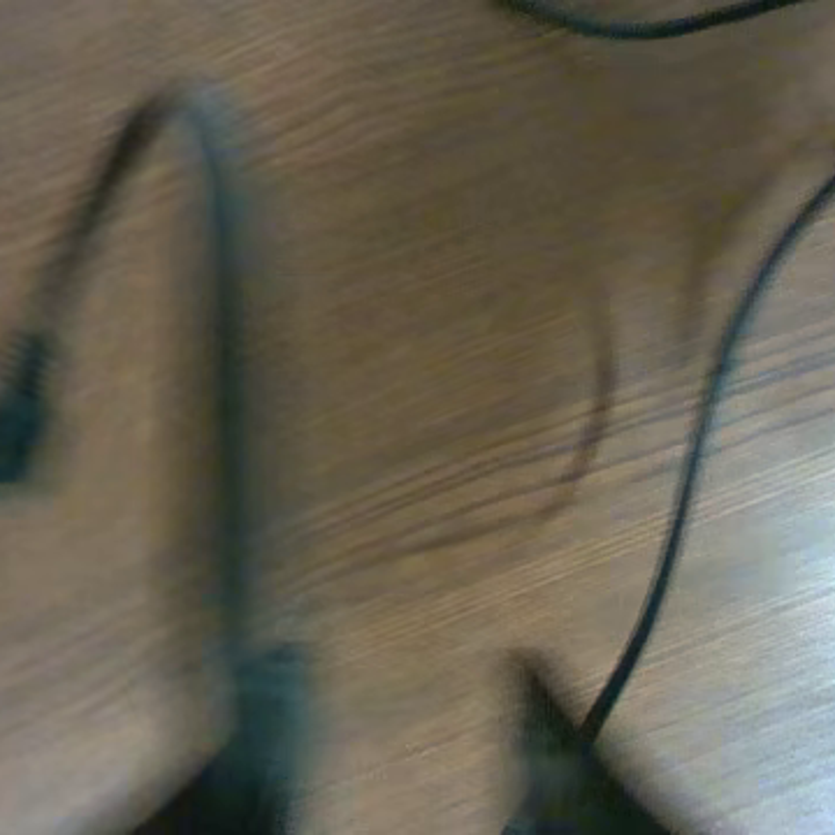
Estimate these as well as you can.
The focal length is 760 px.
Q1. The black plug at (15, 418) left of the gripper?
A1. yes

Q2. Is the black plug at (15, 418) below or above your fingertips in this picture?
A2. above

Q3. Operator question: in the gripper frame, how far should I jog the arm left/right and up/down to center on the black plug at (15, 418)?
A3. 6.4 in to the left, 2.3 in down

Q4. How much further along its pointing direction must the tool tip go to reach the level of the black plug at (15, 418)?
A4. about 7.6 in

